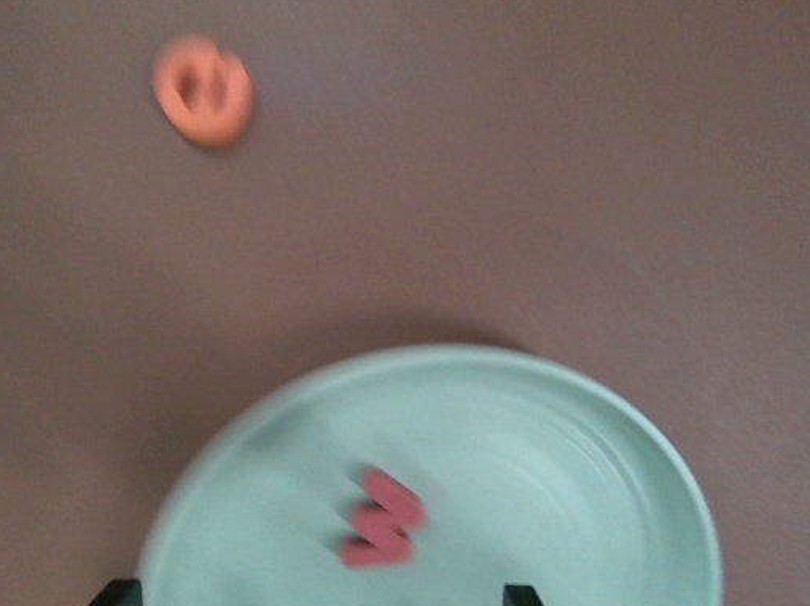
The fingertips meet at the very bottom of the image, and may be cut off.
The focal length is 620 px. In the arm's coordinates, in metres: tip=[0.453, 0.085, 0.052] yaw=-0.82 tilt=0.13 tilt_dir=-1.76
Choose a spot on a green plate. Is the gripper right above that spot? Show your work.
Green plate: pixel (549, 487)
Going straight down, the gripper lands at: (324, 512)
Offset right in the image ≈ 0.080 m
Offset up in the image ≈ 0.006 m
Image right, in the arm's axes = (cos(yaw), sin(yaw)) = (cos(-0.82), sin(-0.82)) = (0.682, -0.731)
Image up, in the arm's axes = (-sin(yaw), cos(yaw)) = (0.731, 0.682)
Move = offset right * image right + offset up * image up = 0.080 * (0.682, -0.731) + 0.006 * (0.731, 0.682) = (0.059, -0.054) m
New position = tip + move = (0.453, 0.085) + (0.059, -0.054) = (0.512, 0.031) m
Length of the move = sqrt(0.059^2 + (-0.054)^2) = 0.080 m
Lined up (within 0.02 m)? 0.080 >= 0.02, so no
